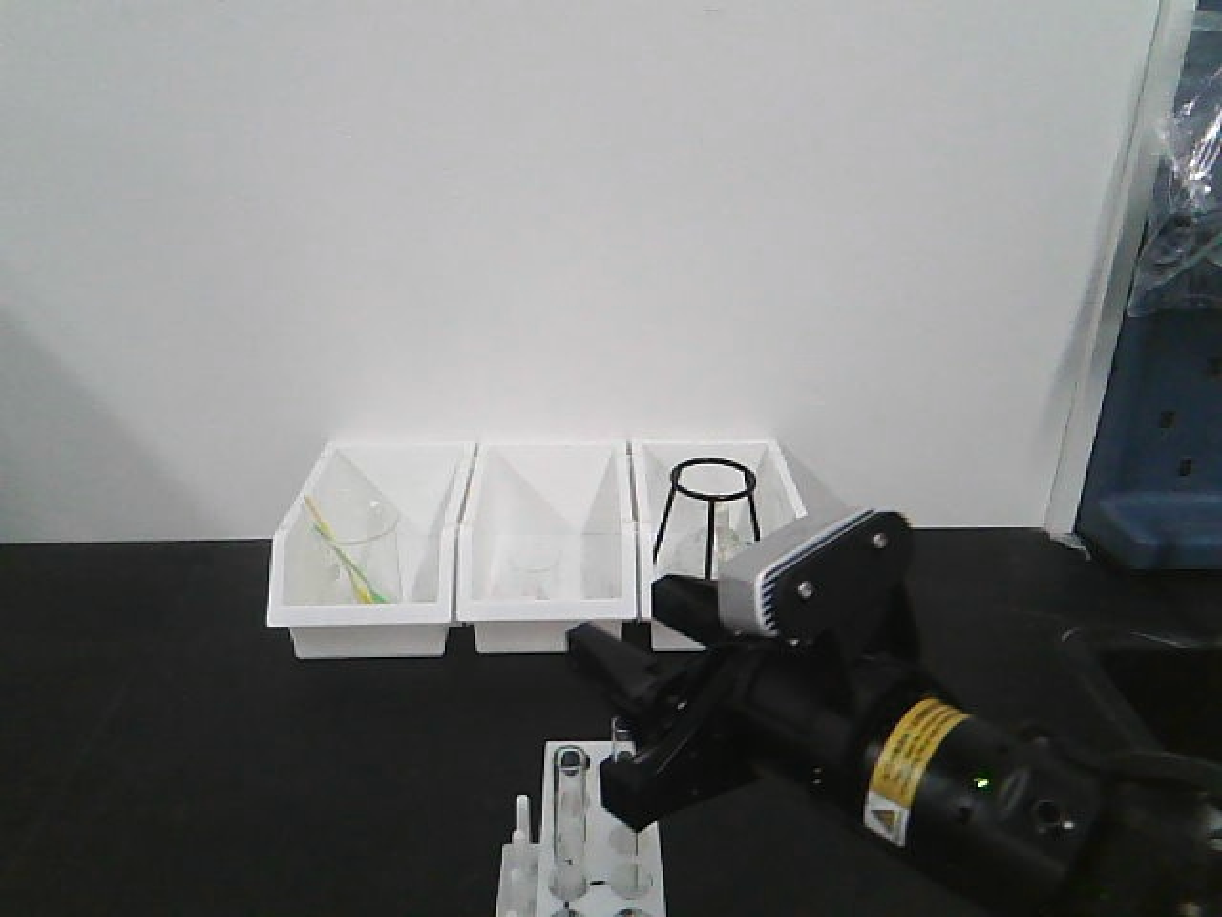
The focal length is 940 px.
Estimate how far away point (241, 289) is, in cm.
92.1
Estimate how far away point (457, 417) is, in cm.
97.3
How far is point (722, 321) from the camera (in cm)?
93.9
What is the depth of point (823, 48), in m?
0.841
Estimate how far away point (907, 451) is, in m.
1.008
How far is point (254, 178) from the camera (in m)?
0.879
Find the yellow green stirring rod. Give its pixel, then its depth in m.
(367, 593), 0.901 m
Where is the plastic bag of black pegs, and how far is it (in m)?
(1177, 264), 0.830 m
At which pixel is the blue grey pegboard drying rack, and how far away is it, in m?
(1152, 497), 0.995 m
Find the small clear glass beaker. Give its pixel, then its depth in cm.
(533, 583), 92.2 cm
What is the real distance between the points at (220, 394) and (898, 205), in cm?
70.2
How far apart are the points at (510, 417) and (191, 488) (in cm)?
35.5
